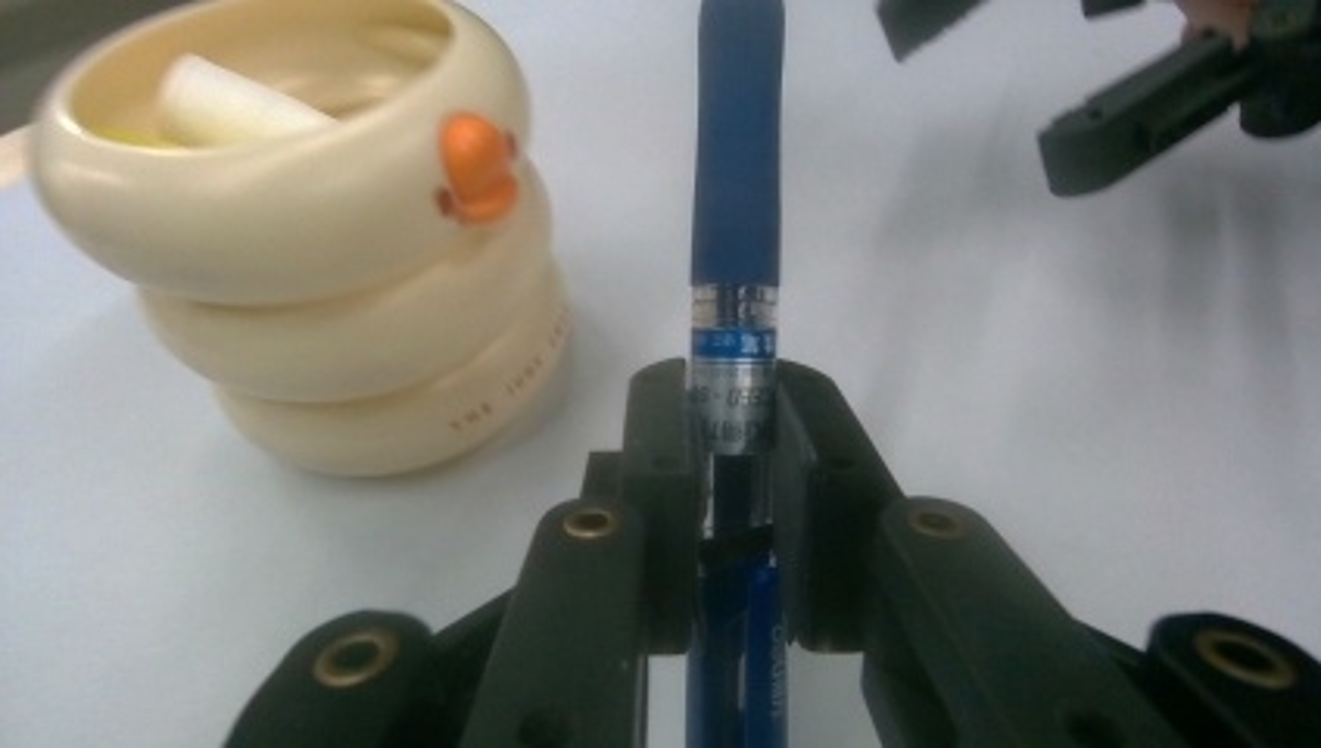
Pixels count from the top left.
3D dist the blue pen at (736, 662) to the cream holder at (331, 250):
4 inches
